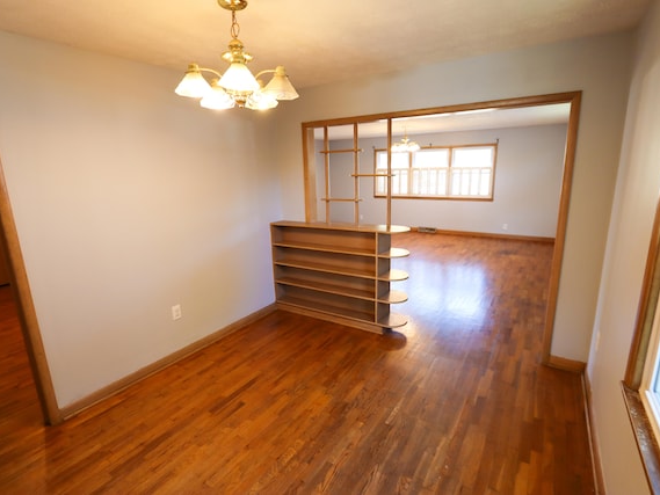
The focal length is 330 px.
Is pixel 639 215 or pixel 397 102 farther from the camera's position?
pixel 397 102

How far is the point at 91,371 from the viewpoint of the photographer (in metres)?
2.38

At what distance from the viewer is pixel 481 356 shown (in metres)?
2.84

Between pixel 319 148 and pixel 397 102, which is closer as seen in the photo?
pixel 397 102

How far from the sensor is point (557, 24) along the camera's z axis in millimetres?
2025

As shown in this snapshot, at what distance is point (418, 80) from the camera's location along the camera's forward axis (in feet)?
9.37

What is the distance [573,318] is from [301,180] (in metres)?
2.80

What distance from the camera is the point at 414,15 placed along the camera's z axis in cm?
188

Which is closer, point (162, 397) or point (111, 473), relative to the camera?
point (111, 473)

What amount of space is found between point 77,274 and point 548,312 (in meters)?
3.49

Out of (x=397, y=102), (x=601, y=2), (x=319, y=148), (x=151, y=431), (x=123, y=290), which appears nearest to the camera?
(x=601, y=2)

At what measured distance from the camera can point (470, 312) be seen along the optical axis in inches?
148

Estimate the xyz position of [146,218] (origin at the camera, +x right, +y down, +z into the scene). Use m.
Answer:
(-1.43, -0.23, 2.62)

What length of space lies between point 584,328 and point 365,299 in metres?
1.83

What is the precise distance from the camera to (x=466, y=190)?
26.1 feet

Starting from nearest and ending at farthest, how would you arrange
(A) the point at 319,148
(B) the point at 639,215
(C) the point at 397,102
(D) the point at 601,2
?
(B) the point at 639,215 → (D) the point at 601,2 → (C) the point at 397,102 → (A) the point at 319,148

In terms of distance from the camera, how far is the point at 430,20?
195cm

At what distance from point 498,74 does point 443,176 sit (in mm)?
5854

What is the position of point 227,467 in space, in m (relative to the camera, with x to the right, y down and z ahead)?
(-0.55, 1.20, 1.82)

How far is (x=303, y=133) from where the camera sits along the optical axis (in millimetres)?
3581

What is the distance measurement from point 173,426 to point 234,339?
117cm

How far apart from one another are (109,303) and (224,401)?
1101 mm

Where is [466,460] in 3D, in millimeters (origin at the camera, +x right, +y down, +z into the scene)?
(747, 1165, 1820)
